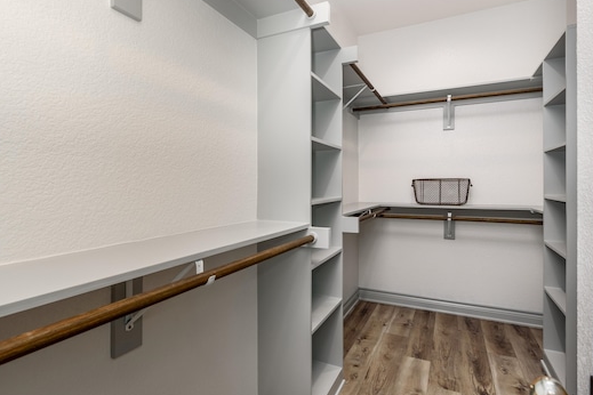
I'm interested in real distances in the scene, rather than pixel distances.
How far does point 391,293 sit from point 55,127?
2.78 metres

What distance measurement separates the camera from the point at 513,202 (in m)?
2.49

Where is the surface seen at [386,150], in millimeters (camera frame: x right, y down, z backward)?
(802, -428, -2846)

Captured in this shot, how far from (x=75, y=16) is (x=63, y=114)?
0.24 meters

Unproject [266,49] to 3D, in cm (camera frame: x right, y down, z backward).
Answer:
(-13, -67, -141)

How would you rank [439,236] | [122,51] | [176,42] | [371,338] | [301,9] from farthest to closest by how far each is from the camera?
[439,236] > [371,338] > [301,9] > [176,42] > [122,51]

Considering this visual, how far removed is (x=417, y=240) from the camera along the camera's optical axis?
2.81m

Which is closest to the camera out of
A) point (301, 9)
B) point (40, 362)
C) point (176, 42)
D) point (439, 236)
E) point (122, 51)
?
point (40, 362)

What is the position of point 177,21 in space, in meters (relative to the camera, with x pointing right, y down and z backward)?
(-0.39, -0.58, -1.02)

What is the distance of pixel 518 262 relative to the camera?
2510 mm

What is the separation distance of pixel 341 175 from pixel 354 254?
1.34 meters

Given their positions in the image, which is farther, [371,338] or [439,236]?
[439,236]

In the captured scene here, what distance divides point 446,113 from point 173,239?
2447 mm

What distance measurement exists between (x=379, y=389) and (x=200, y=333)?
1.10 m

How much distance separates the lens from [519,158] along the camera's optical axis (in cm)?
246

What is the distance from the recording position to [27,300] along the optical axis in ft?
1.43

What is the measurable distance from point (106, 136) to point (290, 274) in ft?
2.94

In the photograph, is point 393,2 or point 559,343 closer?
point 559,343

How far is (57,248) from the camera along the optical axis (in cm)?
70

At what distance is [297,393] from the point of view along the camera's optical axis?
4.55 ft

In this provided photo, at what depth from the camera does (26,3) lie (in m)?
0.65

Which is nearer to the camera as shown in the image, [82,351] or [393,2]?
[82,351]

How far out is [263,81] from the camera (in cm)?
142
